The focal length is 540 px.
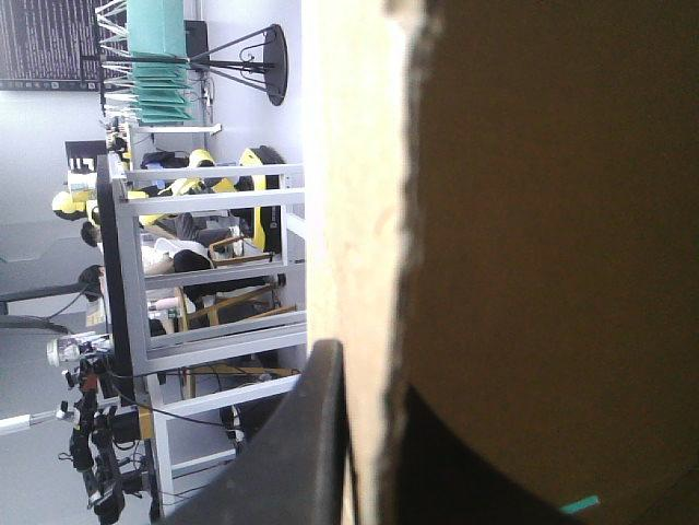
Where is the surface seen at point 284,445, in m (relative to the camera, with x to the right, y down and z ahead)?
(-0.009, 0.030, 0.076)

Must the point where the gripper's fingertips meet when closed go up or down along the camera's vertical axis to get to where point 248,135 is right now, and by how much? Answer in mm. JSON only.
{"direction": "up", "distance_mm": 798}

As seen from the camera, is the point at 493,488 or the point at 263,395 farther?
the point at 263,395

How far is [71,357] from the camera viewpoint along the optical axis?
1760 millimetres

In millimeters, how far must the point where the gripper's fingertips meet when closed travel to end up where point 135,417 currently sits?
2031

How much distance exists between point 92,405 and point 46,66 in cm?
409.0

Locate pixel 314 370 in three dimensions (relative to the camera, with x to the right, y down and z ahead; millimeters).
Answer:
(-6, 25, 100)

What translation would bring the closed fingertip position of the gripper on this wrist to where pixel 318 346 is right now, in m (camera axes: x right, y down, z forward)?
(-0.007, -0.009, -0.009)

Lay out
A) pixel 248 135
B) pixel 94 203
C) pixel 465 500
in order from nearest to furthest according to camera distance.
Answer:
1. pixel 465 500
2. pixel 94 203
3. pixel 248 135

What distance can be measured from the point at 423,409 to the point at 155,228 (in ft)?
13.020

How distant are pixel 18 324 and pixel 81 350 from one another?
0.769ft

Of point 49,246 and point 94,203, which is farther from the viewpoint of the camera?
point 49,246

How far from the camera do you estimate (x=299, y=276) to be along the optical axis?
3235 mm

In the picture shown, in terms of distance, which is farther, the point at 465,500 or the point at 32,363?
the point at 32,363

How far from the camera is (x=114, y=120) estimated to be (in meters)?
3.661

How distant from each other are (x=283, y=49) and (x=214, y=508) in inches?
133.40

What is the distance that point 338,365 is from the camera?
102mm

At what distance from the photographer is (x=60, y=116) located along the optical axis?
16.238 feet

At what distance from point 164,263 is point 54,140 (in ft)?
7.606

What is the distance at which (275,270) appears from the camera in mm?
3088

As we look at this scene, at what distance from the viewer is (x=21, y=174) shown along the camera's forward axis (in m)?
4.885

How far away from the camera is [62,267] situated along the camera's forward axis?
4.770 meters

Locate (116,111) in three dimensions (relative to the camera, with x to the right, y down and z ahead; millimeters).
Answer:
(-1528, -831, 3632)

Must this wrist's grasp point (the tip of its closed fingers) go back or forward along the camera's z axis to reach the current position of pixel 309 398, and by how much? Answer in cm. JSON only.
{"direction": "back", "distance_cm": 3.1}

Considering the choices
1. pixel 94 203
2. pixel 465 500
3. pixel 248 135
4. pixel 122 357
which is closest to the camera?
pixel 465 500

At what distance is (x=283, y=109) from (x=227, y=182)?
0.587m

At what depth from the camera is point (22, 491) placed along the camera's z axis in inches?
115.62
